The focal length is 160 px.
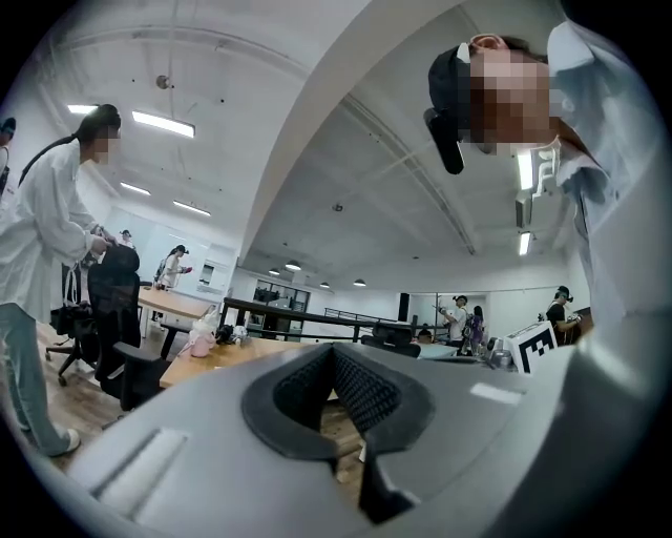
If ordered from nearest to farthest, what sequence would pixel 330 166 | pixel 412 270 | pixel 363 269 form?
pixel 330 166, pixel 412 270, pixel 363 269

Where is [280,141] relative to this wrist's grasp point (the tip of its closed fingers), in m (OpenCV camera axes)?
(-0.379, -0.952, 0.837)

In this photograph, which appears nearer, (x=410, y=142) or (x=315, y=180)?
(x=410, y=142)

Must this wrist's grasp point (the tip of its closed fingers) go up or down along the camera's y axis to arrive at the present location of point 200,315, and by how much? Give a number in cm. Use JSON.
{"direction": "down", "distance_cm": 43.6}

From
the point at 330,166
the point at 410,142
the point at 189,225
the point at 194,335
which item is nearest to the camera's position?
the point at 194,335

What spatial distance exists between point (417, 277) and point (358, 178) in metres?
4.503

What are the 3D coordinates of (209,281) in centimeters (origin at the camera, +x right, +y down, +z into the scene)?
(-405.2, 54.2, 445.5)

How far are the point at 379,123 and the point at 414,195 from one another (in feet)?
6.061

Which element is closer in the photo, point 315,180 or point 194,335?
point 194,335

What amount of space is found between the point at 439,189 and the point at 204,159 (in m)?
5.051

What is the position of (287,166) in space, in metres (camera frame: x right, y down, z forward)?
(-0.386, -0.848, 1.208)

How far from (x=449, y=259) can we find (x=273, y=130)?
6371 millimetres

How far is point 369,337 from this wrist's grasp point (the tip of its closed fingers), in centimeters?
140.1

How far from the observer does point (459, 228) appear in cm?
354.2

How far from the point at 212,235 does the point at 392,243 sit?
6.182m

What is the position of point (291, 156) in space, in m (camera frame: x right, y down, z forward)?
(-0.321, -0.862, 1.087)

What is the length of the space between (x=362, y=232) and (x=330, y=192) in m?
1.899

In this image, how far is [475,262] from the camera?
4.347m

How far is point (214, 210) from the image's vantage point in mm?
4710

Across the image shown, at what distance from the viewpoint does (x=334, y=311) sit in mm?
6577

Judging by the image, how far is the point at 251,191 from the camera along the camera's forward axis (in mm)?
3797

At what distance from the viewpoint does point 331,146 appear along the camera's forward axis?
2249 mm

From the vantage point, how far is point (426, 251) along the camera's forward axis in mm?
5402

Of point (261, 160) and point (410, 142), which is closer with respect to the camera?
point (410, 142)

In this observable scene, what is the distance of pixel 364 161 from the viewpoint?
2438mm

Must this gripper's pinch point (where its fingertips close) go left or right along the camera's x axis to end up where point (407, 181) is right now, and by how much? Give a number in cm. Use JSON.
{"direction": "right", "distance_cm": 143.6}

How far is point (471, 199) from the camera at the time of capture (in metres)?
2.565
